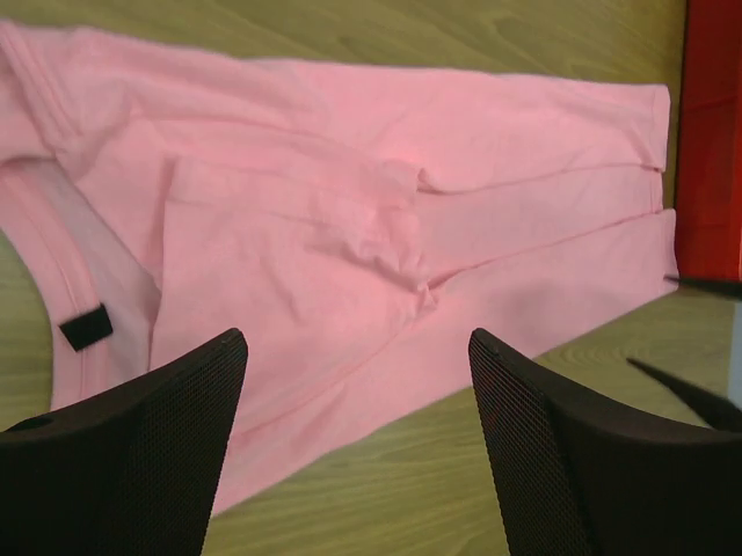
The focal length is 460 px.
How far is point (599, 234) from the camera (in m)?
0.467
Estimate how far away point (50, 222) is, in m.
0.215
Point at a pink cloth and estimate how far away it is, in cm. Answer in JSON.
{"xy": [354, 214], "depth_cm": 30.6}
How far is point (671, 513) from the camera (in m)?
0.054
